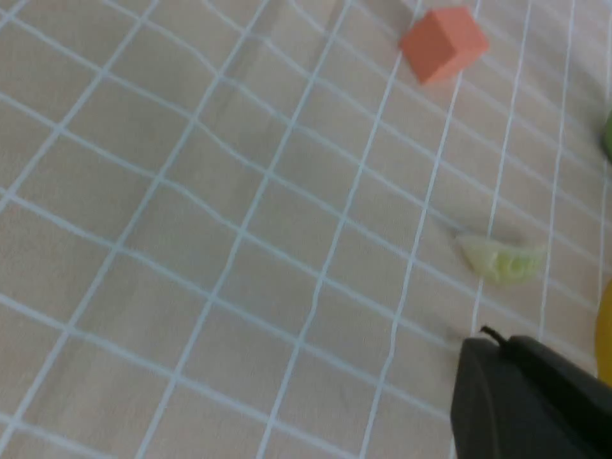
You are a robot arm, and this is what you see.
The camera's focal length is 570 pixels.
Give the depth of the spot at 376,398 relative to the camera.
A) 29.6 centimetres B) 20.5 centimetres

A) 29.6 centimetres

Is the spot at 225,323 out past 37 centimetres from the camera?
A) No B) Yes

A) No

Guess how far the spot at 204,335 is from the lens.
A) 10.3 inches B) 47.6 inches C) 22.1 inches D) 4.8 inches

A) 10.3 inches

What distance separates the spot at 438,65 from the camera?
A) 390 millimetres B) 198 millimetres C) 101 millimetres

A) 390 millimetres

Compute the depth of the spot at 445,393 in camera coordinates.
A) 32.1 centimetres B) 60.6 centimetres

A) 32.1 centimetres

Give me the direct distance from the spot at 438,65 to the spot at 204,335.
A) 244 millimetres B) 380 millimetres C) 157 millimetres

A) 244 millimetres

